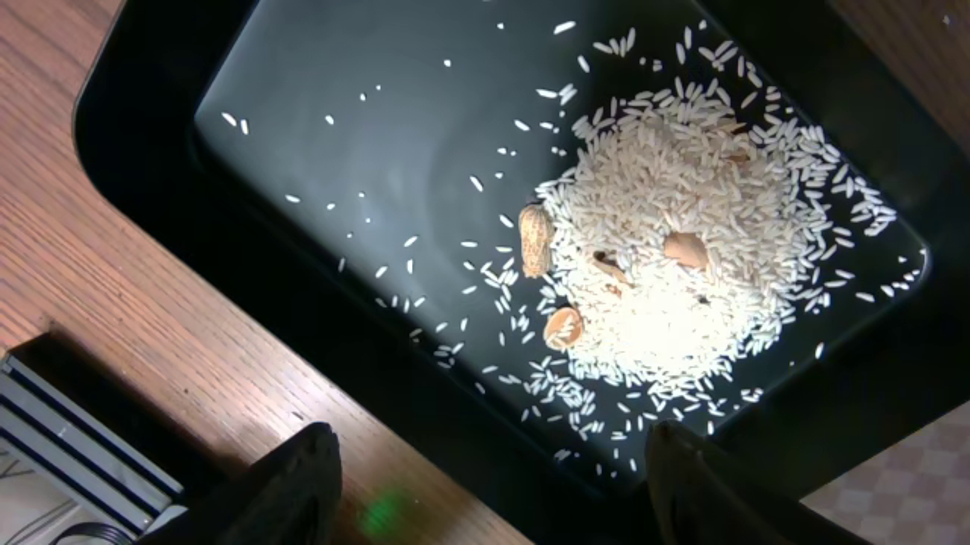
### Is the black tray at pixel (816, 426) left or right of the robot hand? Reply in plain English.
Right, that's it.

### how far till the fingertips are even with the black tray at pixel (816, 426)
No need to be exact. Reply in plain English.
Around 67 mm to go.

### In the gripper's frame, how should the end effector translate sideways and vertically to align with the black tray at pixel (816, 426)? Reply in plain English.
It's 122 mm right and 59 mm down.

